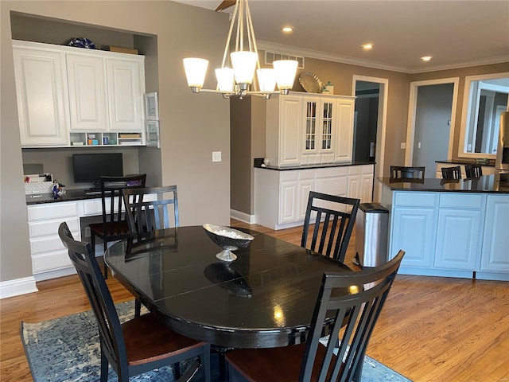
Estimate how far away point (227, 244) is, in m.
1.974
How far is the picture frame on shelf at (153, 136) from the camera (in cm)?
390.1
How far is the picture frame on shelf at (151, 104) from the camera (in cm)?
385.5
